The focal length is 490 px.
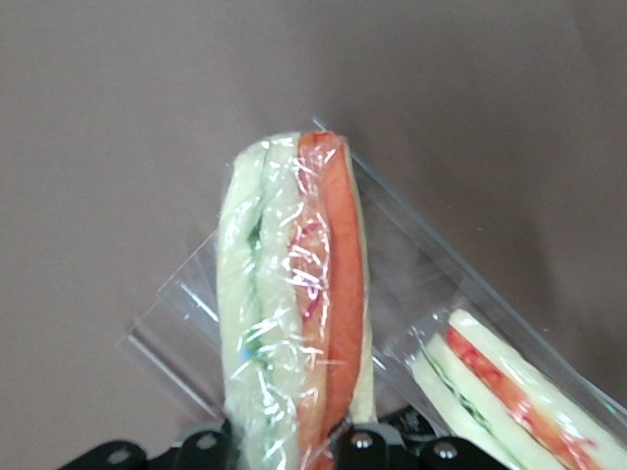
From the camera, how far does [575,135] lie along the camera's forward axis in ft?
1.30

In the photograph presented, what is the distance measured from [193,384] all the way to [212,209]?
157mm

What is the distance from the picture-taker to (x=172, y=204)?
41.8 cm

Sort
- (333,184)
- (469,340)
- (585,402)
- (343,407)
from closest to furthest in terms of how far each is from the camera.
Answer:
(343,407) → (333,184) → (469,340) → (585,402)

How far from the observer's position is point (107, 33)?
0.41 m

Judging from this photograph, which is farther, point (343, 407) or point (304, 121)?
point (304, 121)

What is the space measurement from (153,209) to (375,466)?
361 mm

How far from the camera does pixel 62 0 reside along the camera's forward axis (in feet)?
1.32

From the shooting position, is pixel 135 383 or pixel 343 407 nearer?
pixel 343 407

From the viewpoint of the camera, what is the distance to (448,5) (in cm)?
39.0

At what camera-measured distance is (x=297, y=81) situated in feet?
1.32

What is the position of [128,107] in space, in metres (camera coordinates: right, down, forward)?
(-0.155, -0.107, 0.411)

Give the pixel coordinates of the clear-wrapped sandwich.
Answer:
[288, 309]

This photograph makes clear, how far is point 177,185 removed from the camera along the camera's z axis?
41.6 cm

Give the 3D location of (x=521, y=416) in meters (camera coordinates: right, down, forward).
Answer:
(0.097, 0.085, 0.223)

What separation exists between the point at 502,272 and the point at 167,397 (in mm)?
315

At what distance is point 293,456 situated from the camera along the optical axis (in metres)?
0.13

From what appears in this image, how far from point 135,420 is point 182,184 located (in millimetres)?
217
